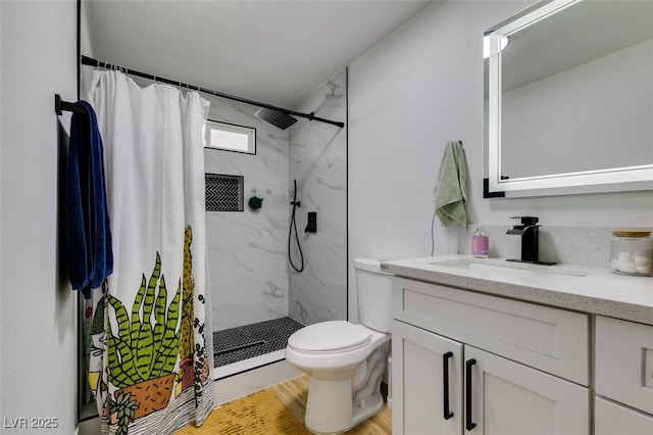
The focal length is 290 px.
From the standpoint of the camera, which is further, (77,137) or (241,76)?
(241,76)

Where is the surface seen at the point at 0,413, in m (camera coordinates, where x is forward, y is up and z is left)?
(0.46, -0.31, 0.52)

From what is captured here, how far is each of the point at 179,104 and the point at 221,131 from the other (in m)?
1.18

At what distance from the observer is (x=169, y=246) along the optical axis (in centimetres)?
153

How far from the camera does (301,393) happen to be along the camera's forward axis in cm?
184

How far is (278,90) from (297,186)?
3.06ft

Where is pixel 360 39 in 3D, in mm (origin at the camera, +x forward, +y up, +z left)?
(1949, 1215, -233)

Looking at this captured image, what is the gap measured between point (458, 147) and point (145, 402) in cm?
206

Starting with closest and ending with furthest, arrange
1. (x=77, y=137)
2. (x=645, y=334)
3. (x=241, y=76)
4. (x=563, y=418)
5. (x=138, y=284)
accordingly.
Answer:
(x=645, y=334)
(x=563, y=418)
(x=77, y=137)
(x=138, y=284)
(x=241, y=76)

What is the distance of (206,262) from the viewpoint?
175cm

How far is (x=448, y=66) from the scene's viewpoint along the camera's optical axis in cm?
156

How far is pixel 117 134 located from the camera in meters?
1.41

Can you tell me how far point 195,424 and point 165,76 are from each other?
2.56m

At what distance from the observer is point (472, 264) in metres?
1.25

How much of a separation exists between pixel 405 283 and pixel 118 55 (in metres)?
2.55

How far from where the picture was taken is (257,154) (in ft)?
9.68

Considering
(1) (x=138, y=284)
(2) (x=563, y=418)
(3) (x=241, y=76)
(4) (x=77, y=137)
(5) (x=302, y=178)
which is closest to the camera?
(2) (x=563, y=418)

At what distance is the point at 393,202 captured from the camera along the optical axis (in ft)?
6.14

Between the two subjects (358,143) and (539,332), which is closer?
(539,332)

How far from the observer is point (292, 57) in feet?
7.06

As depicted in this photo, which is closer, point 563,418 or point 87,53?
point 563,418

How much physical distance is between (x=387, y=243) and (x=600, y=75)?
4.14 ft

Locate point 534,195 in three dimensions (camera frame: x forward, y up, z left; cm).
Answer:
(122, 9, -89)
